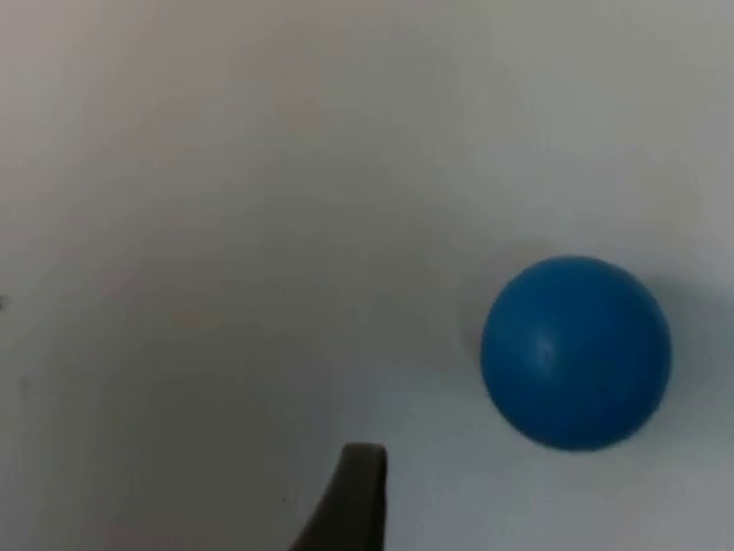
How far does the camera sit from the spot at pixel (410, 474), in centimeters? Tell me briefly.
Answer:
The spot at pixel (410, 474) is at a depth of 20.9cm.
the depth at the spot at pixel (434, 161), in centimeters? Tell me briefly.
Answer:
In camera coordinates, the spot at pixel (434, 161) has a depth of 20.4cm.
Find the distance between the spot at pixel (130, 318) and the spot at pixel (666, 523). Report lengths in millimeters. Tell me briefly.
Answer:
As the crow flies, the spot at pixel (130, 318) to the spot at pixel (666, 523) is 153mm.
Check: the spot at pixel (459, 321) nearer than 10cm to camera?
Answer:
No.
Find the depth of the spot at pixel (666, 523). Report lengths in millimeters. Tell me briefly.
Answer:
From the lens, the spot at pixel (666, 523) is about 213mm away.
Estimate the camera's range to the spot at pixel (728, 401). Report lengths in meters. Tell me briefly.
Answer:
From the viewpoint of this photo, the spot at pixel (728, 401) is 0.211m away.
